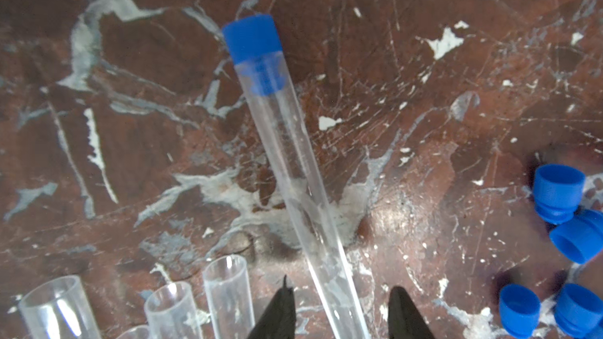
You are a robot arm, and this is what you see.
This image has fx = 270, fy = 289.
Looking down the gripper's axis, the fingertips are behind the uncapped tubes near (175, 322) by 7 mm.
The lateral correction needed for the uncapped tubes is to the left.
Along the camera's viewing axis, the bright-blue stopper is 77 mm out.
